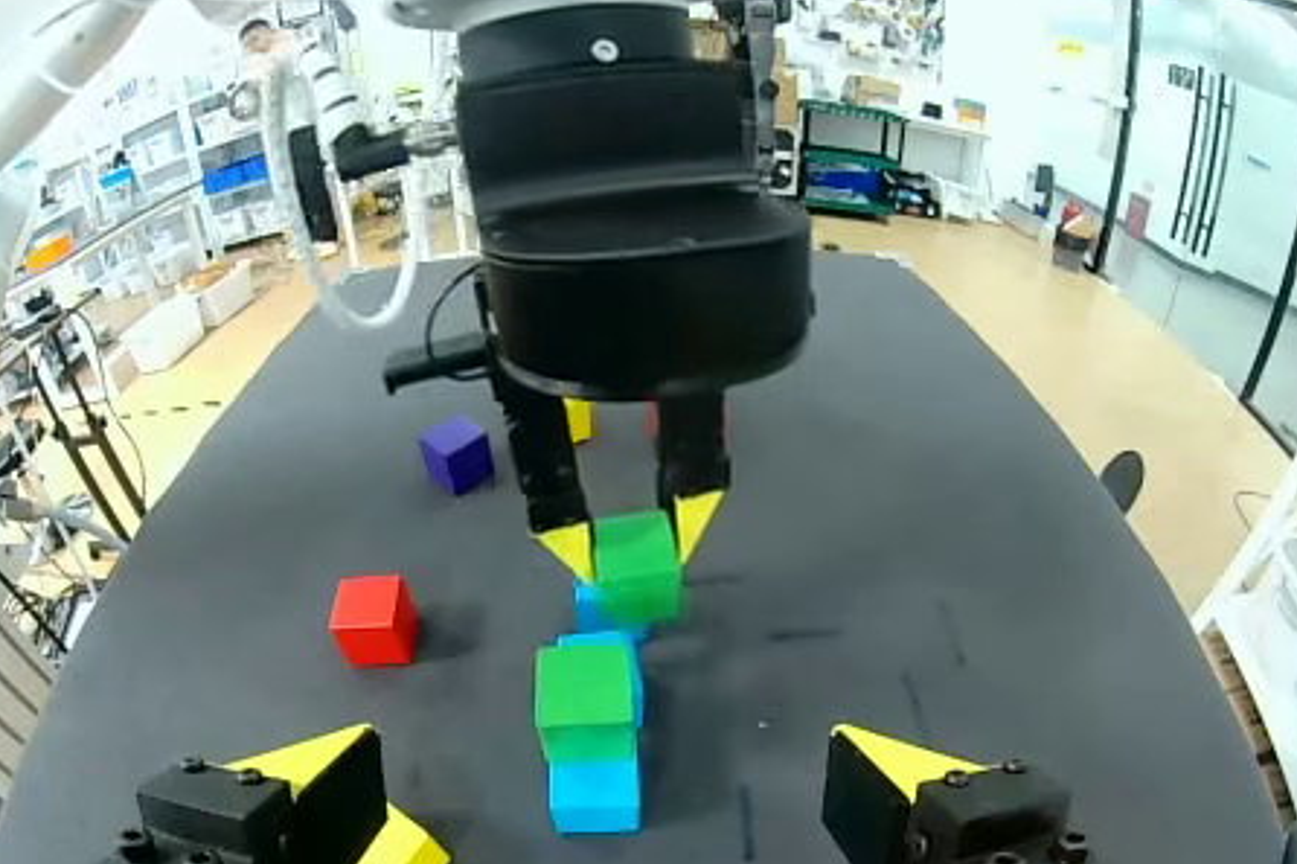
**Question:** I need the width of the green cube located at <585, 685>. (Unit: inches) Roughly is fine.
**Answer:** approx. 1 inch

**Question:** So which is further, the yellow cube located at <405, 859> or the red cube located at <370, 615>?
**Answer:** the red cube

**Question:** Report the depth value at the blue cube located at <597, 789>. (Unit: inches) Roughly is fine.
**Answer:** approx. 8 inches

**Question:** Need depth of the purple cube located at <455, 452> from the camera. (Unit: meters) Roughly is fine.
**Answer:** approx. 0.33 meters

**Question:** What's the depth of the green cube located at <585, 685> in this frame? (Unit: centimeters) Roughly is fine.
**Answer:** approx. 19 centimeters

